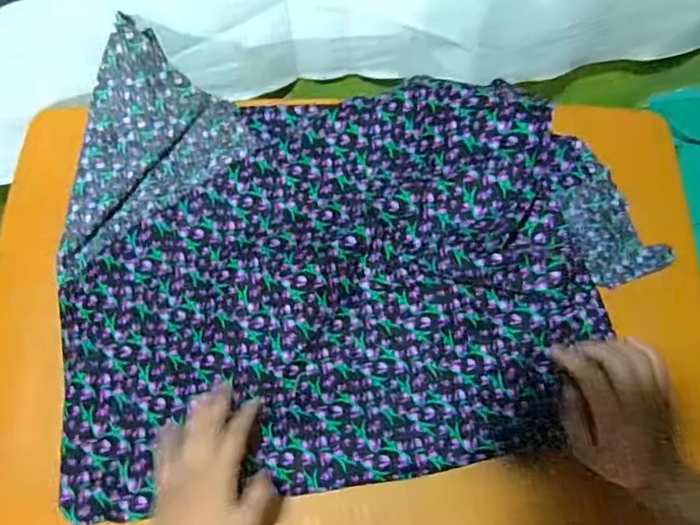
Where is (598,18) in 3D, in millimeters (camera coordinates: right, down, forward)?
(290, -285, 700)

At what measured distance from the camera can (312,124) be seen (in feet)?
2.072

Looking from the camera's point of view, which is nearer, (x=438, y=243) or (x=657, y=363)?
(x=657, y=363)

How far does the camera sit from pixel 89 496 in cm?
49.0

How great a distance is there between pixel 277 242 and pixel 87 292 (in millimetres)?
198

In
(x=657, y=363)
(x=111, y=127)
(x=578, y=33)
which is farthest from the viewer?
(x=578, y=33)

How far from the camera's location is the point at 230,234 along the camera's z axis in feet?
1.989

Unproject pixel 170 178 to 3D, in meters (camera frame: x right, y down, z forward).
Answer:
(-0.194, -0.090, 0.606)

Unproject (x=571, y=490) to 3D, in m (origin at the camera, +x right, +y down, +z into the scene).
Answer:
(0.200, 0.207, 0.511)

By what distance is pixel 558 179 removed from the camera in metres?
0.634

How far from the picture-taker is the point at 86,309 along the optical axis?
1.798 feet

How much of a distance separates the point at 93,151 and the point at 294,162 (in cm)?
21.2

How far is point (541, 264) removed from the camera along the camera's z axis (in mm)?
507

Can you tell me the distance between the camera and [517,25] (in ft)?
2.208

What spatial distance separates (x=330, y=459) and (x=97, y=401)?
22.8 cm

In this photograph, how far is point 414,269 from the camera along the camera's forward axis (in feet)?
1.837

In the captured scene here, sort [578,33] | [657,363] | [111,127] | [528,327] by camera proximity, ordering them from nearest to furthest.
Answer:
[657,363] < [528,327] < [111,127] < [578,33]

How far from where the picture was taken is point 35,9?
730 mm

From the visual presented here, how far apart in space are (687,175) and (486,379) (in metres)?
0.423

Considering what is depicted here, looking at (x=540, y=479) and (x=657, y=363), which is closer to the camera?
(x=657, y=363)

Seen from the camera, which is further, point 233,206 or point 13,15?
point 13,15

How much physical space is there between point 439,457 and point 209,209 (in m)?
0.345

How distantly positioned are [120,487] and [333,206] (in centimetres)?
34.4
